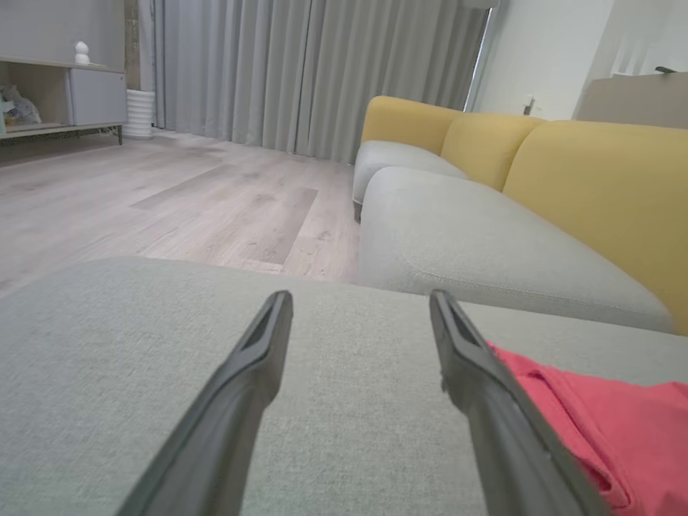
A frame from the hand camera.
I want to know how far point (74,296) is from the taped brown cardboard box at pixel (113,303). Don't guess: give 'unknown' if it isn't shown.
unknown
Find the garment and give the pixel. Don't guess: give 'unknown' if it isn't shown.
(631,430)
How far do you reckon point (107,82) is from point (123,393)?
about 2.73 meters
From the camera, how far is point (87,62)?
about 2.29 meters
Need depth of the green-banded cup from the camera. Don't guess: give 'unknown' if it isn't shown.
unknown
